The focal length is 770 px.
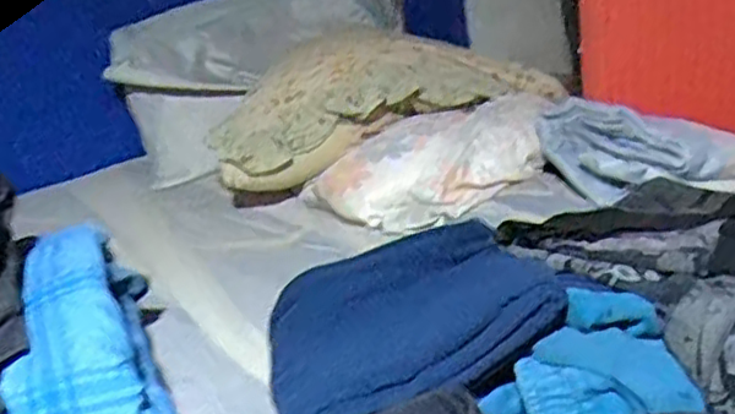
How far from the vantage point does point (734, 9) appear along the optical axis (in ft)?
3.456

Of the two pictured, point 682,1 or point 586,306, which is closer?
point 586,306

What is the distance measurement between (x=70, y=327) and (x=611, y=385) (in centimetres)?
38.2

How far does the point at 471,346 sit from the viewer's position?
1.859 feet

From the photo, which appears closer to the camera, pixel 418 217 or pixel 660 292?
pixel 660 292

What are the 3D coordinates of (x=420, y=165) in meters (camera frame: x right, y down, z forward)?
(0.070, -0.054, 0.999)

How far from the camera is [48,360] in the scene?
0.523 m

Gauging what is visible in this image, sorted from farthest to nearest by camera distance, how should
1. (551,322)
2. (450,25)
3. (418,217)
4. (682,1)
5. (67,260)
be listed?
(450,25) > (682,1) > (418,217) > (67,260) > (551,322)

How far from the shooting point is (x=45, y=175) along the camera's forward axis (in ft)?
4.174

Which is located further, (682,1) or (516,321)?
(682,1)

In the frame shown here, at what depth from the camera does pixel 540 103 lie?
3.622 ft

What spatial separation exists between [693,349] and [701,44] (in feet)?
2.573

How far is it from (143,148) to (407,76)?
19.92 inches

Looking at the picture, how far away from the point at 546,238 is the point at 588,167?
335mm

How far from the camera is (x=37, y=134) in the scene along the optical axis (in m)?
1.247

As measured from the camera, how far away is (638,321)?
566 millimetres

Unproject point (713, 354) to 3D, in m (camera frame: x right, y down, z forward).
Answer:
(0.241, 0.103, 0.534)

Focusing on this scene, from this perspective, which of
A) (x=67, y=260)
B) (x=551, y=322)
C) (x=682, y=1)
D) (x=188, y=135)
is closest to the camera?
(x=551, y=322)

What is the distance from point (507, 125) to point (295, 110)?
290mm

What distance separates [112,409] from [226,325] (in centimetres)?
33.4

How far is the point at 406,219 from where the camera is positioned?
949 mm

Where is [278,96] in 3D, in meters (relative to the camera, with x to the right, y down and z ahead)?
(-0.124, -0.155, 1.070)

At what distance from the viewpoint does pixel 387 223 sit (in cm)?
96.6
